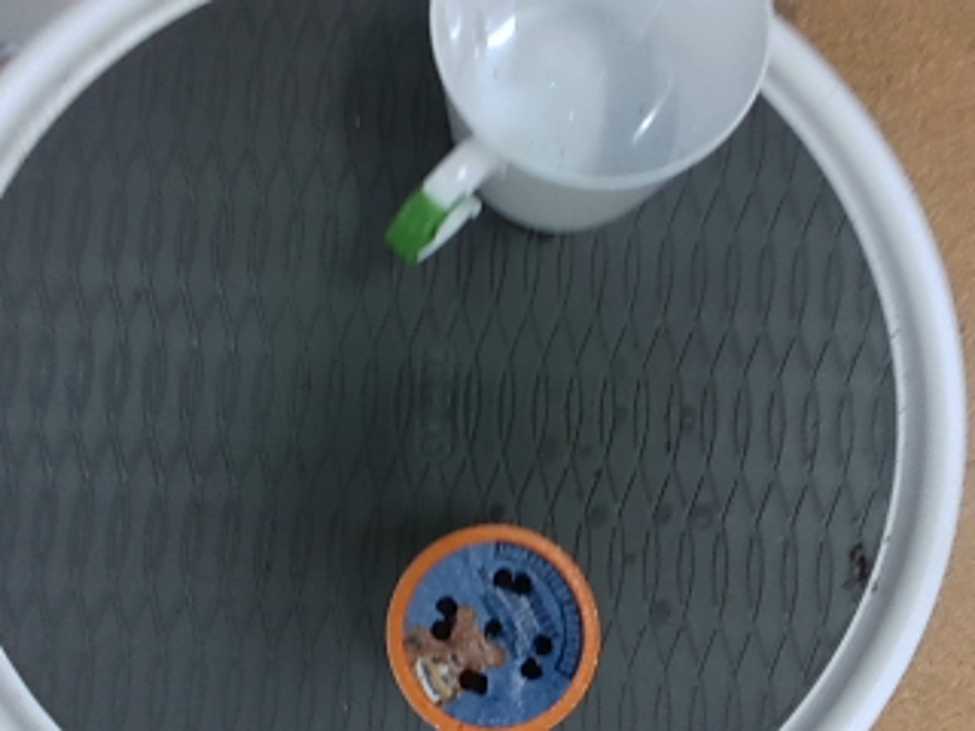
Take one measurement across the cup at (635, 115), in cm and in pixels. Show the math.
True size ≈ 6.4 cm
Edge pixels: (449, 115), (741, 115)
Size in the image = 741 - 449 = 292 px
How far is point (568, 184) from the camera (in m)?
0.197
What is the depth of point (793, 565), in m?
0.269
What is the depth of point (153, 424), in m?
0.263
